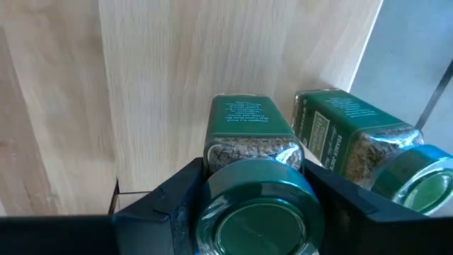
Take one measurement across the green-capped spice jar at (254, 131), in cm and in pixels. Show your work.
Actual size: about 3.7 cm
Opposite edges: (206, 134), (292, 130)
Size in the image = sqrt((292 - 206)^2 + (134 - 130)^2) = 86 px
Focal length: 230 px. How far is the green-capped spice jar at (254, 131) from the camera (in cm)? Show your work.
Depth = focal length * actual size / size in the image = 230 * 3.7 / 86 = 9.9 cm
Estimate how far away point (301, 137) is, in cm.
18.7
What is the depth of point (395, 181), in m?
0.110
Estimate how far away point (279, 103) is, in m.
0.192
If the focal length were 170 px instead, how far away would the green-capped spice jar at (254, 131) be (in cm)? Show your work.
Depth = focal length * actual size / size in the image = 170 * 3.7 / 86 = 7.3 cm
